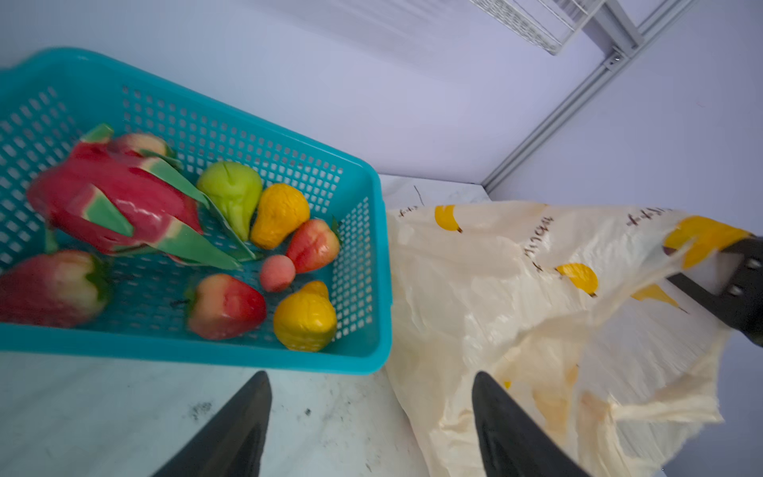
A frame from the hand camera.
Input: What's the 3D distance the dragon fruit near x=115, y=206 to the green pear near x=233, y=198?
Output: 103 mm
Input: What's your best estimate of how long the orange pear near x=278, y=215 is?
Output: 80 mm
Input: Camera distance of the green pear near x=233, y=198?
Output: 308 mm
Input: To pick up the orange pear near x=278, y=215, how wide is it across?
Output: 55 mm
